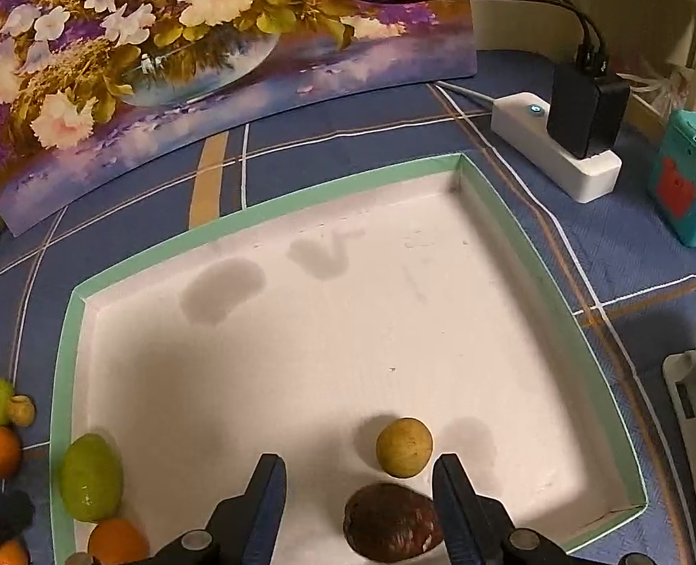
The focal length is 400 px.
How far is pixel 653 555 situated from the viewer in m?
0.118

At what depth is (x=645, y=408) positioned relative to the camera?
0.164 m

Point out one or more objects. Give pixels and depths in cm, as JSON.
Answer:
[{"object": "power strip", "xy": [554, 148], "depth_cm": 26.0}, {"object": "stand", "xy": [693, 402], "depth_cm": 15.7}, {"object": "small tan fruit", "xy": [404, 446], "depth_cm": 15.5}, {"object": "dark brown fruit", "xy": [390, 521], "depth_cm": 13.2}, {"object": "green mango", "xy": [90, 486], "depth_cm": 15.5}]

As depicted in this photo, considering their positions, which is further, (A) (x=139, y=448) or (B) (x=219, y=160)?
(B) (x=219, y=160)

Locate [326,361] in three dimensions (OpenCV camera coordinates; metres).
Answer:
(-0.012, 0.041, 0.208)

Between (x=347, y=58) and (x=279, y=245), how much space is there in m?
0.229

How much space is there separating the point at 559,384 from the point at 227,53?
0.389 meters

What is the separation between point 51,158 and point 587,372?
0.519 meters

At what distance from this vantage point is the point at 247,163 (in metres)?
0.333

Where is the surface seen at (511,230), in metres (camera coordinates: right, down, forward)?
(0.091, -0.032, 0.214)

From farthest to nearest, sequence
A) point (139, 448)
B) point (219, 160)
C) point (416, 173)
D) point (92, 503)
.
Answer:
point (219, 160) > point (416, 173) > point (139, 448) > point (92, 503)

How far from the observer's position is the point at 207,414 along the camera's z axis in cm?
20.1

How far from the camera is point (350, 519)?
0.456 ft

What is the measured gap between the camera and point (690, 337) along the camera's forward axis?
0.181 meters

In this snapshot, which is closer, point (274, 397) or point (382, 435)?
point (382, 435)

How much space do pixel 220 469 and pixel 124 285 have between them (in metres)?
0.154

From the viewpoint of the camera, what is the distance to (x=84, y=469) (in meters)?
0.159

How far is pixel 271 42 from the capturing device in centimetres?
33.9
